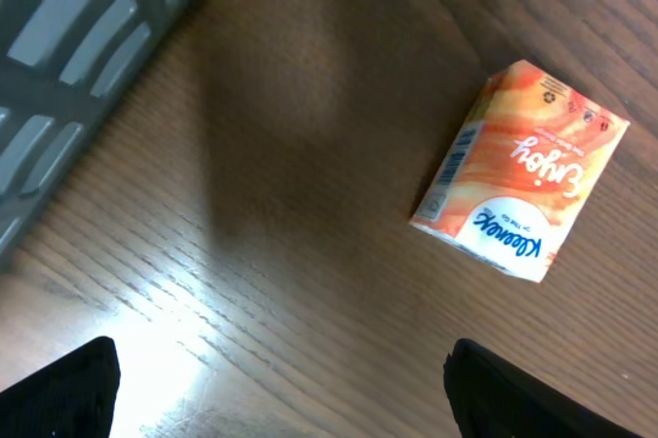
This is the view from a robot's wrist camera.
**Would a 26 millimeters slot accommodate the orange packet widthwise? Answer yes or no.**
no

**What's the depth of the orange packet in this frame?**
Relative to the camera, the orange packet sits at a depth of 153 millimeters.

